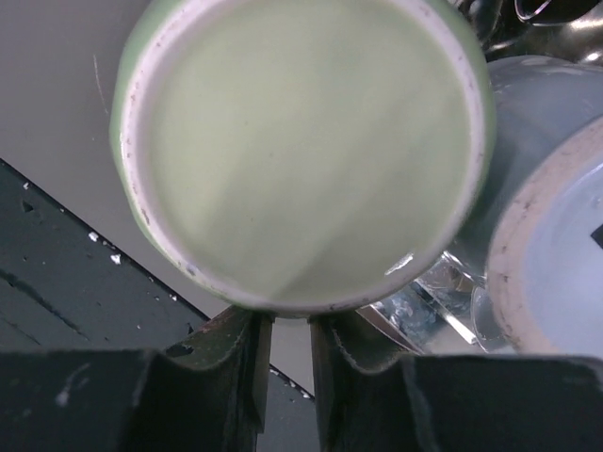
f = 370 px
Q: What's the depth of the point at (103, 113) in this frame? Reply in plain English.
A: The camera is 178 mm from the point at (103, 113).
Q: Determine whether the point at (392, 19) is positioned at a distance of less than 90 mm from the camera.
A: Yes.
Q: How far away from the viewer does the point at (462, 329) sit? Reply in plain English.
A: That's 183 mm.
Q: Need depth of the point at (258, 309) from the camera. Reply in plain English.
A: 89 mm from the camera.
Q: Does the point at (15, 17) lie farther from the camera than the point at (300, 164)?
A: Yes.
